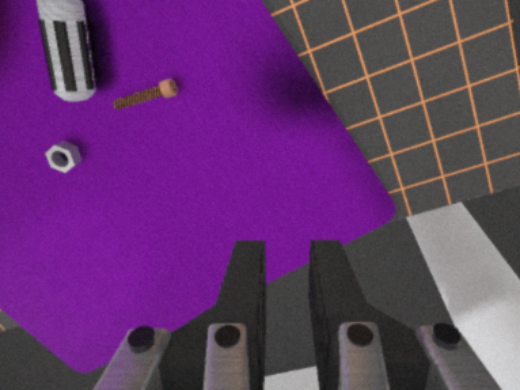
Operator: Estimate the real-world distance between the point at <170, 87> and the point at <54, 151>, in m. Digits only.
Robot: 0.072
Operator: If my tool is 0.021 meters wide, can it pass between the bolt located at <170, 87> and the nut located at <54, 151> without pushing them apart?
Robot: Yes.
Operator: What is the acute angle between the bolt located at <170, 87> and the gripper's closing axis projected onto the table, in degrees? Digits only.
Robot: 17
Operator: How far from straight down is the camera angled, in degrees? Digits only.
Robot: 30
